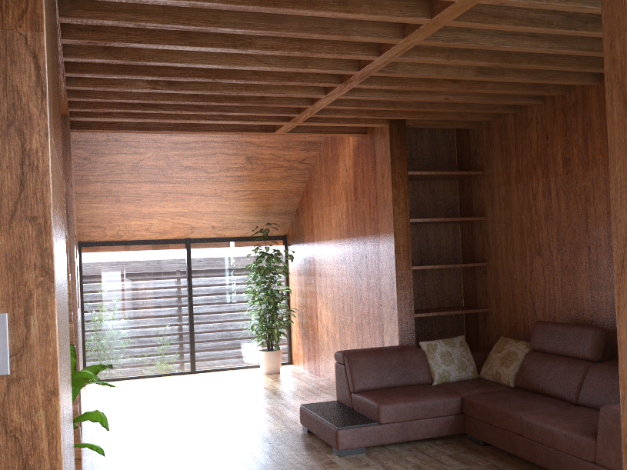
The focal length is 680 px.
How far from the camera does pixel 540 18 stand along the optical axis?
3.25 metres

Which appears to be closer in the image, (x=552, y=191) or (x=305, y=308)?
(x=552, y=191)

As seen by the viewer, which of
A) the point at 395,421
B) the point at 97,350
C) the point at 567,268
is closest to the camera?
the point at 395,421

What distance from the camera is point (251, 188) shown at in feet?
23.9

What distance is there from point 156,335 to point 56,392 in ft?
21.2

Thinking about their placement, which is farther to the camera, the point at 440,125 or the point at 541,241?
the point at 440,125

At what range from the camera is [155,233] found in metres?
7.62

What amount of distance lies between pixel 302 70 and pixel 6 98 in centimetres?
251

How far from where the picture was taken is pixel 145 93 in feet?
14.1

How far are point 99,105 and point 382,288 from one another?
261 cm

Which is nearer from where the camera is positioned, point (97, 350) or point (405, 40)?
point (405, 40)

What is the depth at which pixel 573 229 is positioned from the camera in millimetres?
4648

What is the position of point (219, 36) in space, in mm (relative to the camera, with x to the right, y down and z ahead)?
(-454, -959, 3323)

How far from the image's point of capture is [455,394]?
4572 millimetres

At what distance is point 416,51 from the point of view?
366 centimetres

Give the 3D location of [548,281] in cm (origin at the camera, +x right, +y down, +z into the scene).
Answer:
(169, 34, 491)

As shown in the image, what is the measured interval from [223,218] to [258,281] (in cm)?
82

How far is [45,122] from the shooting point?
1.44 meters

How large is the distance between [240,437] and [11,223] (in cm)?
375

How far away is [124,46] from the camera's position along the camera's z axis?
10.6 ft

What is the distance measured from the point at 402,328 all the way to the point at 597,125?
2.06m

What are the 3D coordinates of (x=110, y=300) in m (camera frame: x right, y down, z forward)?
(-2.26, 0.73, 7.56)

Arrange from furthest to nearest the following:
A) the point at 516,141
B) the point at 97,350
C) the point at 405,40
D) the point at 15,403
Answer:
the point at 97,350 → the point at 516,141 → the point at 405,40 → the point at 15,403
